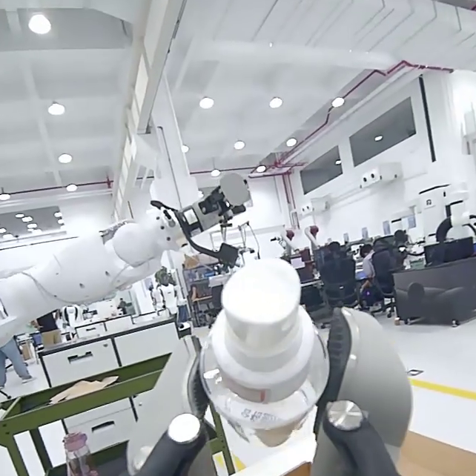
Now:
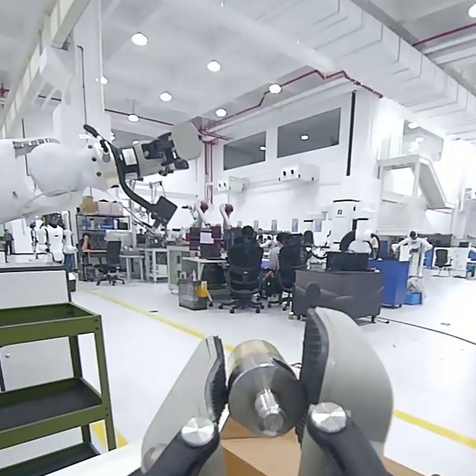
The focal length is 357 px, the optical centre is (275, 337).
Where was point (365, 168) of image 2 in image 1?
[452, 148]
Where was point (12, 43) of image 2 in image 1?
[108, 140]
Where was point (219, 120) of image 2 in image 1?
[291, 150]
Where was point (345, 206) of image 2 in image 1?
[433, 194]
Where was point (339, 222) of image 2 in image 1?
[431, 213]
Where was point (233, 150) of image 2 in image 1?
[310, 172]
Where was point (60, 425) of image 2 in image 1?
hidden
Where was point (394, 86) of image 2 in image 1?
[463, 56]
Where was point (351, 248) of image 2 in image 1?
[449, 236]
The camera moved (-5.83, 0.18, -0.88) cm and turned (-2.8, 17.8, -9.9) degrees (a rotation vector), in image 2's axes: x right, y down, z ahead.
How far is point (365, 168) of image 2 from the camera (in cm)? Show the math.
Same point in image 1: (452, 148)
Lens distortion: too large to triangulate
Depth ≈ 591.0 cm
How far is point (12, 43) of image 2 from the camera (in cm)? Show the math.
Same point in image 1: (108, 140)
Lens distortion: too large to triangulate
Depth ≈ 432.6 cm
